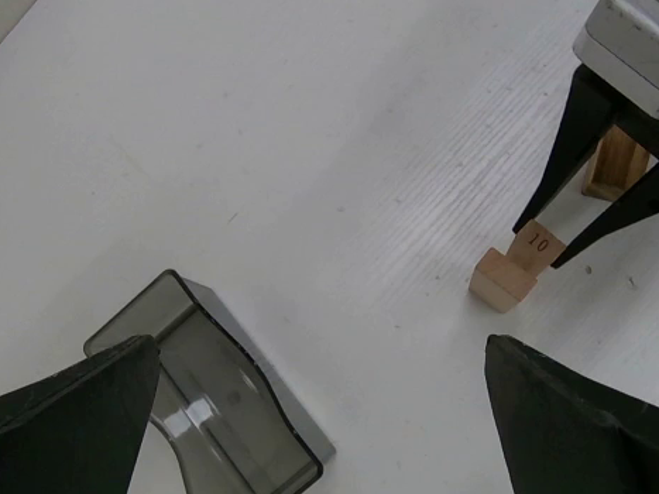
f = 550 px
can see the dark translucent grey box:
YES
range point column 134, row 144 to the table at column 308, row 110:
0.14 m
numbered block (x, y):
column 518, row 263
